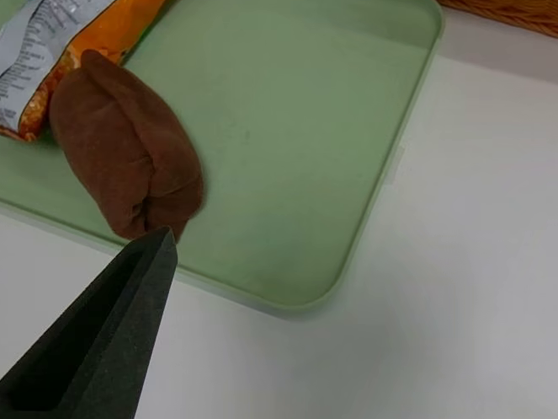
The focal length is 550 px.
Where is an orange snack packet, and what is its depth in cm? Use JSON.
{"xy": [93, 12], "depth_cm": 38.4}
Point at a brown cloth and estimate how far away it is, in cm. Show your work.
Pixel: (119, 134)
Edge pixels: (75, 70), (182, 231)
Apparent span = sqrt((182 - 75)^2 + (231 - 70)^2) = 193 px
True span: about 12.2 cm
Distance from the camera = focal length * true span / apparent span = 550 * 12.2 / 193 = 34.8 cm
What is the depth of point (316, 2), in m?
0.429
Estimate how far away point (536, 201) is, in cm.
35.8
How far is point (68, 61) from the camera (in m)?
0.376
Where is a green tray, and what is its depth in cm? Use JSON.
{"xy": [284, 51], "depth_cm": 41.6}
